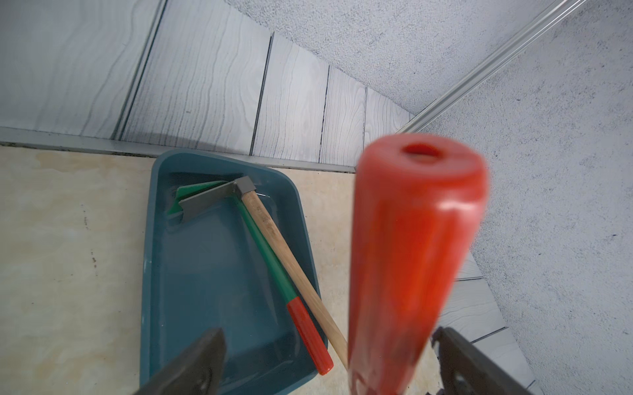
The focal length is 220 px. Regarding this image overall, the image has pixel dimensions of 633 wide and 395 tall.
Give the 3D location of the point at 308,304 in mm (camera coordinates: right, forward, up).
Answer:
(-25, 355, -143)

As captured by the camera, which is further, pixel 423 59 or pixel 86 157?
pixel 423 59

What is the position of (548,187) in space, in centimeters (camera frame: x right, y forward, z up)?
(51.3, 50.7, 4.9)

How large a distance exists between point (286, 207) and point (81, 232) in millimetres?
287

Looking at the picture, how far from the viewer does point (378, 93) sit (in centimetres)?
53.0

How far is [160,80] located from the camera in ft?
1.03

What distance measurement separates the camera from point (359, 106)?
1.782ft

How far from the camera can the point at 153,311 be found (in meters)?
0.29

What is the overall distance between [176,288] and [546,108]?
80.5cm

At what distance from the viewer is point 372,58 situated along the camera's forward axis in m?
0.43

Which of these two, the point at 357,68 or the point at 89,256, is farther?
the point at 357,68

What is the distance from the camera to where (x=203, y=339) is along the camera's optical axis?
0.08 m

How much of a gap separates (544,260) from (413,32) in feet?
1.84

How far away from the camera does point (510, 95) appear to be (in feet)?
1.77

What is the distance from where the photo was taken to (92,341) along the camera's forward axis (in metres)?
0.25

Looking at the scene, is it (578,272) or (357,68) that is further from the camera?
(578,272)

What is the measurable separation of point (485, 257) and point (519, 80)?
0.42m
